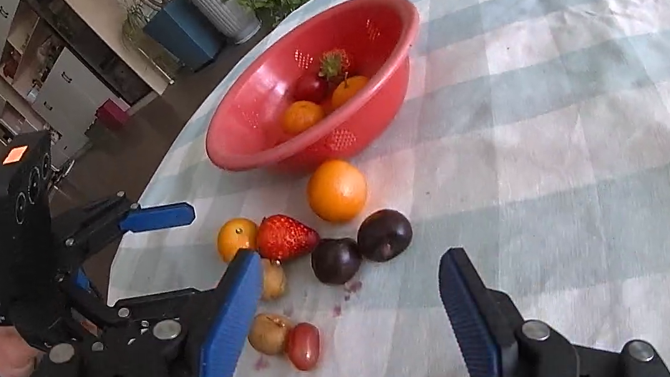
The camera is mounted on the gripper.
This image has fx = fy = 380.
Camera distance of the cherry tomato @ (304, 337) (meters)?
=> 0.191 meters.
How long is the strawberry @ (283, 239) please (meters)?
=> 0.040 meters.
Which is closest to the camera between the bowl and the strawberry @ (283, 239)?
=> The strawberry.
